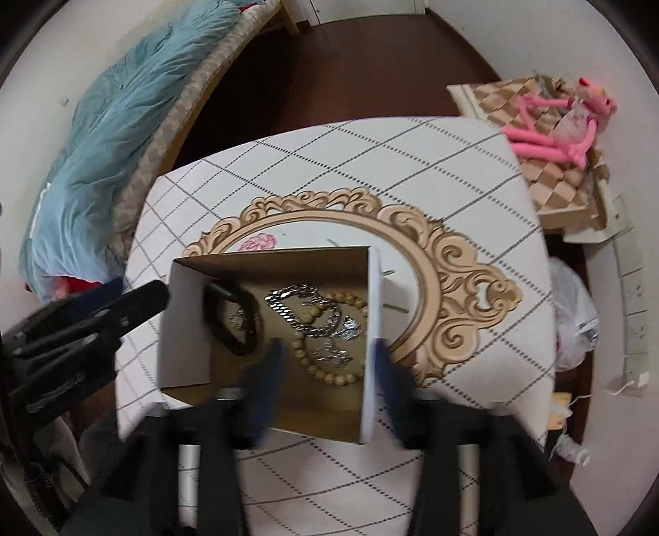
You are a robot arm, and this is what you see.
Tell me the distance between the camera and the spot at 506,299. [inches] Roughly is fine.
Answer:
7
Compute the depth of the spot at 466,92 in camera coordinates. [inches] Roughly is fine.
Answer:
19
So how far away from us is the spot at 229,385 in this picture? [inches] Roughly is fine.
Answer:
9
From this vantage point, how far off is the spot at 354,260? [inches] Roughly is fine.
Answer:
7
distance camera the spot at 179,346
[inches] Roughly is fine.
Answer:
8
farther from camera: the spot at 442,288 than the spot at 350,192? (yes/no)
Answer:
no
